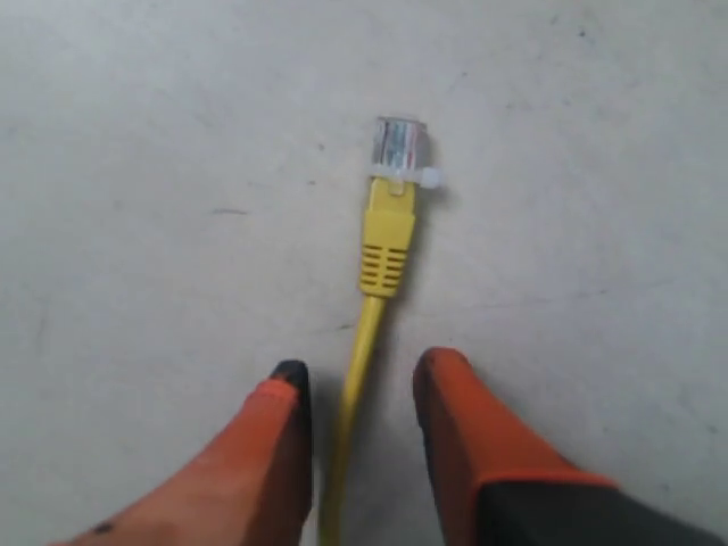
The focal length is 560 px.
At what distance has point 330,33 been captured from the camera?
13.2 cm

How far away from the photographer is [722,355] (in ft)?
0.464

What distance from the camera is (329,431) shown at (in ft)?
0.447

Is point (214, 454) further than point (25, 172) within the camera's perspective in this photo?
No

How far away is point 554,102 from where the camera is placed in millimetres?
134

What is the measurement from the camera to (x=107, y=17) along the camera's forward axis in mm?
130

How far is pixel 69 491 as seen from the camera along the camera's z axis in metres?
0.135

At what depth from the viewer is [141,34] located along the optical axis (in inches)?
5.12

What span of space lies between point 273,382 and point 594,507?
5.8cm

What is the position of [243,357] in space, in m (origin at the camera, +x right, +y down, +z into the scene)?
(-0.028, 0.026, 0.135)

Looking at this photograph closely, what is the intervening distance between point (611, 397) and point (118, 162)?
0.431 feet

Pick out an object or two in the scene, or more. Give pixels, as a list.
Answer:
- clear plug (398, 142)

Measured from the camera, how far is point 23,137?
130 mm

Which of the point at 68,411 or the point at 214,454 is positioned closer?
the point at 214,454

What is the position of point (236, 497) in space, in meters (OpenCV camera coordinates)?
(-0.016, 0.031, 0.070)

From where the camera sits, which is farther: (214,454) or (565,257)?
(565,257)

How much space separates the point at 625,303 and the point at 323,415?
79 millimetres

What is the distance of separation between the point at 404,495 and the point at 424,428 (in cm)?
3.3
